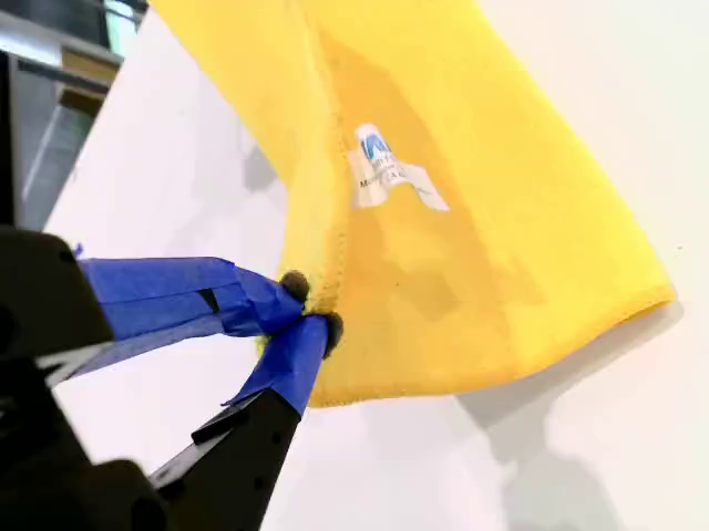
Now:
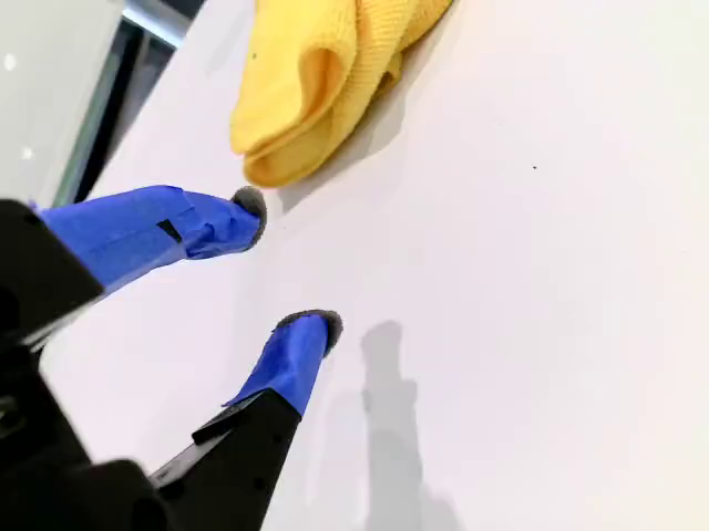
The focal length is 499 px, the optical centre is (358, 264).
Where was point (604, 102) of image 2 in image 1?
out of view
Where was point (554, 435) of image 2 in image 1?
out of view
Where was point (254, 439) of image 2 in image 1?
on the gripper
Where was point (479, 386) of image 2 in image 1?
[670, 442]
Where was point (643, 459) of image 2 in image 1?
out of view
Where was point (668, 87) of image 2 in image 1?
out of view
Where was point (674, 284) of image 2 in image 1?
out of view
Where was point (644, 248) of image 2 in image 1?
out of view
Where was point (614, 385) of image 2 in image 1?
out of view
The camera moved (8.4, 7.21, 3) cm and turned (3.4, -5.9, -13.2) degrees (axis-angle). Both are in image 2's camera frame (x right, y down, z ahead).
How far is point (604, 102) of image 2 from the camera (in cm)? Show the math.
In image 1: out of view, so can't triangulate
Depth by eye ≈ 14.5 cm
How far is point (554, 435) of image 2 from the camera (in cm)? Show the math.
In image 1: out of view, so can't triangulate
Depth by eye ≈ 12.8 cm
